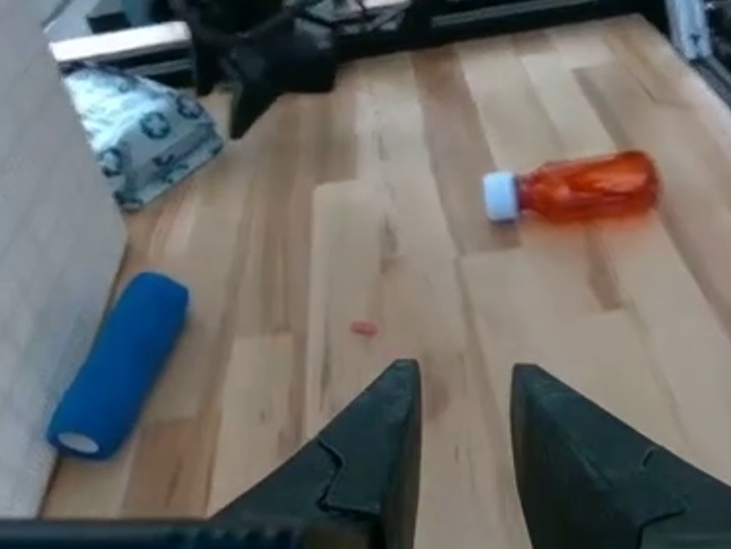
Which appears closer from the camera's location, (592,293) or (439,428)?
(439,428)

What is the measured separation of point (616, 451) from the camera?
7.2cm

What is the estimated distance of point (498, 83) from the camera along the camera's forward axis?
0.56 m

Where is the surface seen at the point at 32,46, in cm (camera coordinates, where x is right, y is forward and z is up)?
(-18.5, 37.0, 12.7)

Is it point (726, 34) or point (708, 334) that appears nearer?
point (708, 334)

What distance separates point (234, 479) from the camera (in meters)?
0.31

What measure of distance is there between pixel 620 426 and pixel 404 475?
0.094 ft

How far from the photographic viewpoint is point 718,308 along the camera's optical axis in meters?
0.33

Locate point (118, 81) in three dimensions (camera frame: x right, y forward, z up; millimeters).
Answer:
(-212, 567, 166)

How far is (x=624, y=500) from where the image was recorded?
0.201 feet

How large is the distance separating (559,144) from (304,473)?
0.45m

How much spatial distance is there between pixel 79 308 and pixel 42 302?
0.04 metres

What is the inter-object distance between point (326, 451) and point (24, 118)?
344 millimetres

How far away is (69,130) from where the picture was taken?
40.3 centimetres

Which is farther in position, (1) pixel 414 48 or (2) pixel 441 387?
(1) pixel 414 48

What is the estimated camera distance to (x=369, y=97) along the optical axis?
0.58 meters

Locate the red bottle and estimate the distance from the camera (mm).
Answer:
(569,189), 394 mm

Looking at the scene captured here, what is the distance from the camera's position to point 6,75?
0.34 meters
